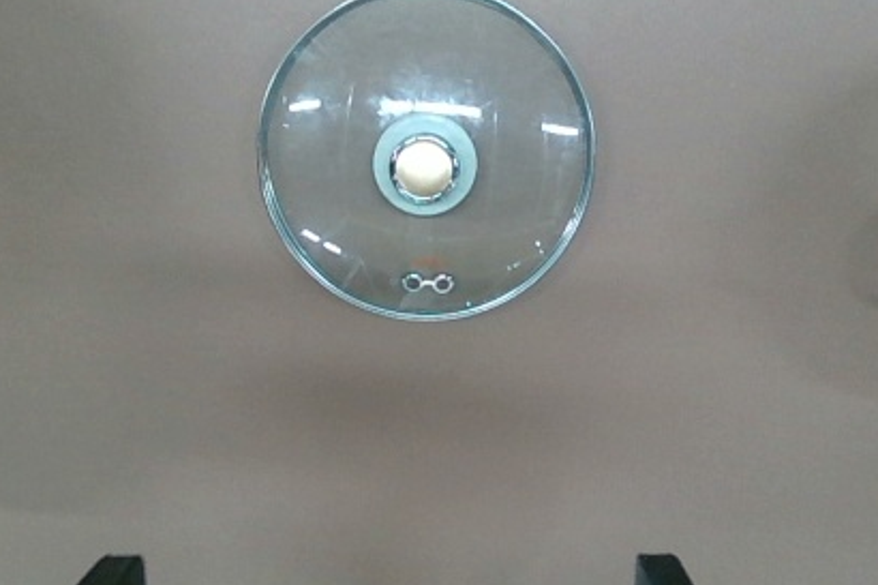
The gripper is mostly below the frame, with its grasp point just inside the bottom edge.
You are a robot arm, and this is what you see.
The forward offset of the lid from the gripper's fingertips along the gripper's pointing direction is 38.3 centimeters.
